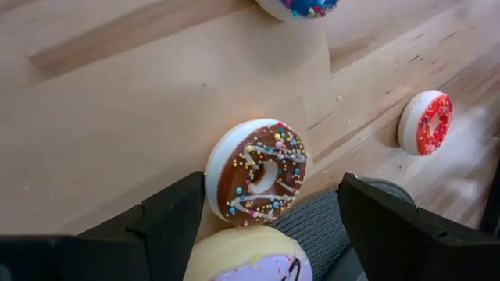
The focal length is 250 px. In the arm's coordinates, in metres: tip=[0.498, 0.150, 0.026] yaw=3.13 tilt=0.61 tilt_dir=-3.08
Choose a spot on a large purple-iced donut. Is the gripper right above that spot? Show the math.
Large purple-iced donut: pixel (242, 261)
Where the gripper would land: (274, 186)
Error right in the picture ≈ -0.022 m
Error up in the picture ≈ -0.022 m
Picture right, in the arm's axes = (cos(yaw), sin(yaw)) = (cos(3.13), sin(3.13)) = (-1.000, 0.012)
Picture up, in the arm's axes = (-sin(yaw), cos(yaw)) = (-0.012, -1.000)
Move = error right × picture right + error up × picture up = -0.022 × (-1.000, 0.012) + (-0.022) × (-0.012, -1.000) = (0.022, 0.022) m
New position = tip + move = (0.498, 0.150) + (0.022, 0.022) = (0.520, 0.172) m
Length of the move = √(0.022² + 0.022²) = 0.031 m
Lined up (within 0.02 m)? 0.031 ≥ 0.02, so no
